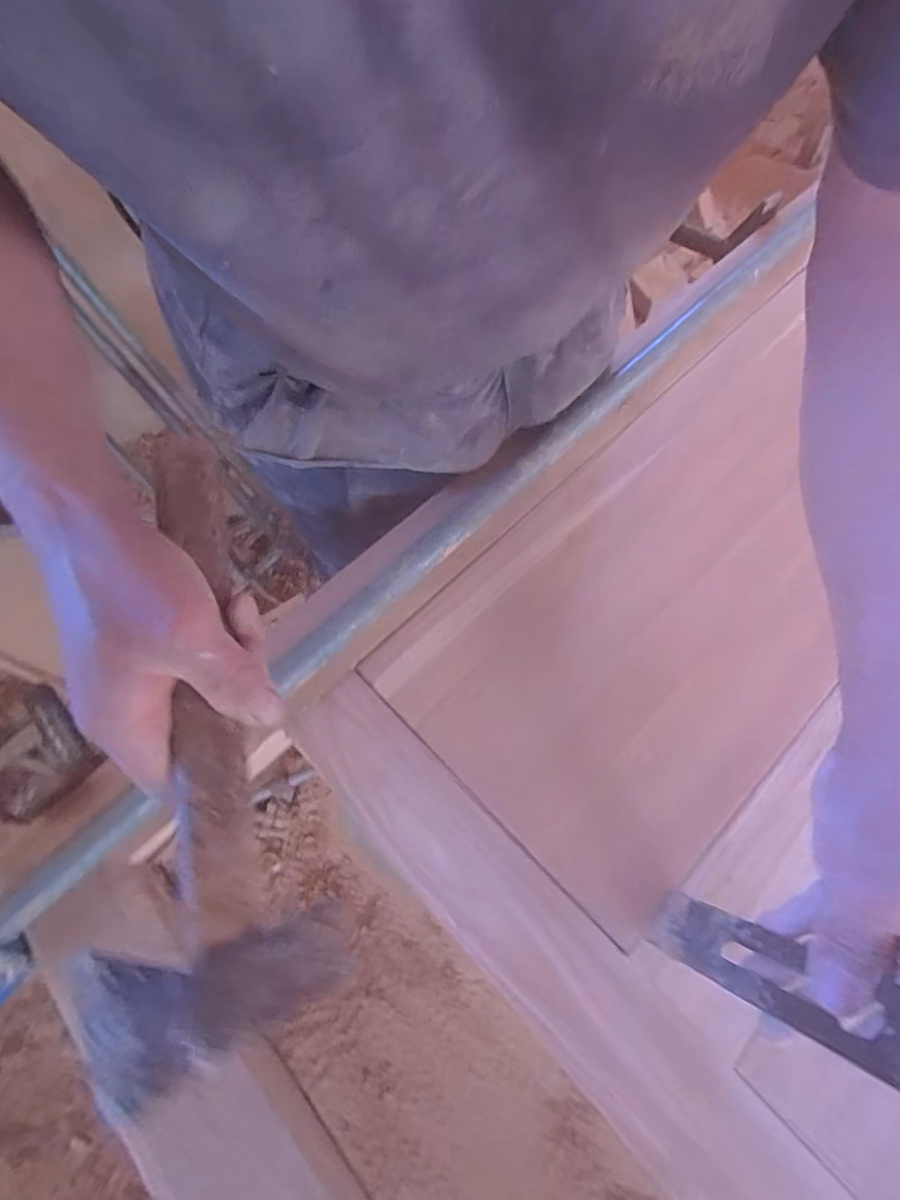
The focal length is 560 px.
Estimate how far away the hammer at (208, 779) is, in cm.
26.7
